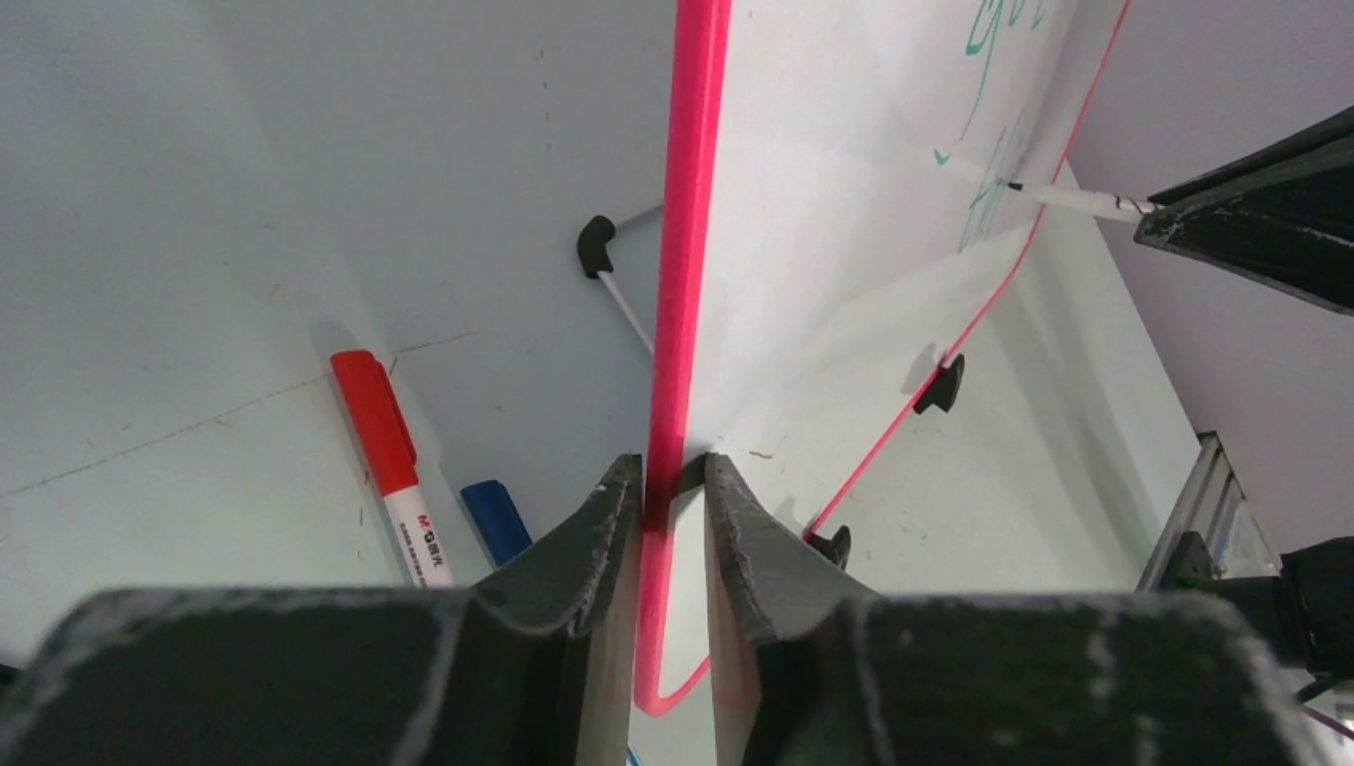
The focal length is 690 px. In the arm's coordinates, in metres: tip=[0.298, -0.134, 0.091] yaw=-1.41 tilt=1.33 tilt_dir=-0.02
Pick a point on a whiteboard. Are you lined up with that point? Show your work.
Whiteboard: pixel (863, 115)
Where the gripper would land if lowered straight down: (508, 534)
Gap right in the picture ≈ 0.007 m
Gap up in the picture ≈ 0.062 m
Picture right, in the arm's axes = (cos(yaw), sin(yaw)) = (cos(-1.41), sin(-1.41)) = (0.160, -0.987)
Picture up, in the arm's axes = (-sin(yaw), cos(yaw)) = (0.987, 0.160)
Move = gap right × picture right + gap up × picture up = 0.007 × (0.160, -0.987) + 0.062 × (0.987, 0.160) = (0.062, 0.003) m
Goal = tip + move = (0.298, -0.134) + (0.062, 0.003) = (0.360, -0.131) m
Distance to move = √(0.062² + 0.003²) = 0.062 m
Lined up (within 0.02 m)? 0.062 ≥ 0.02, so no
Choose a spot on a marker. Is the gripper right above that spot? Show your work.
Marker: pixel (364, 383)
Where the gripper would land if lowered straight down: (508, 534)
Gap right in the picture ≈ -0.051 m
Gap up in the picture ≈ 0.035 m
Picture right, in the arm's axes = (cos(yaw), sin(yaw)) = (cos(-1.41), sin(-1.41)) = (0.160, -0.987)
Picture up, in the arm's axes = (-sin(yaw), cos(yaw)) = (0.987, 0.160)
Move = gap right × picture right + gap up × picture up = -0.051 × (0.160, -0.987) + 0.035 × (0.987, 0.160) = (0.026, 0.056) m
Goal = tip + move = (0.298, -0.134) + (0.026, 0.056) = (0.324, -0.078) m
Distance to move = √(0.026² + 0.056²) = 0.062 m
Lined up (within 0.02 m)? 0.062 ≥ 0.02, so no
